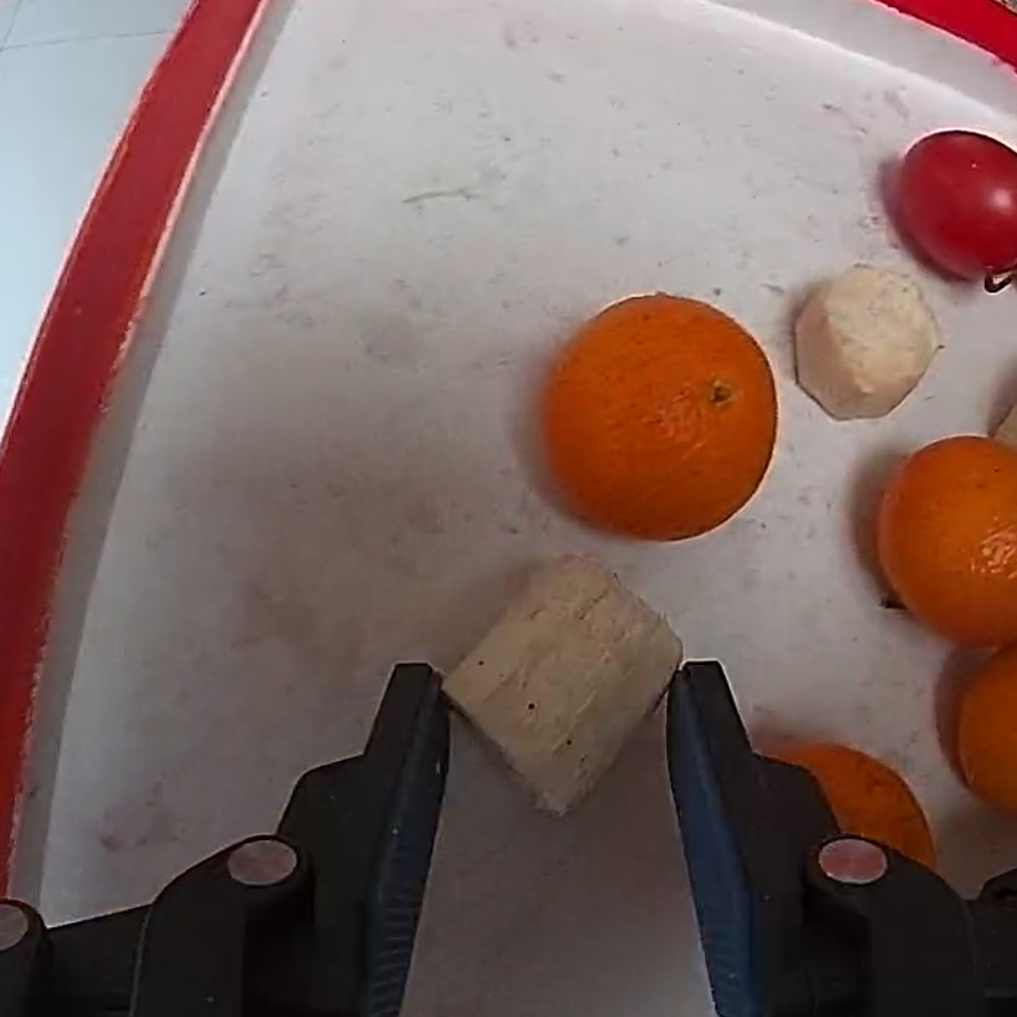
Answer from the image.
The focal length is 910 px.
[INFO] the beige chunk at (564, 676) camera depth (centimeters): 11.0
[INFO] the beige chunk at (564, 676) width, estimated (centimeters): 2.4
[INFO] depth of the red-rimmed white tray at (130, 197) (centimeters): 12.0
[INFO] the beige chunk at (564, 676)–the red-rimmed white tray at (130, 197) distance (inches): 3.6
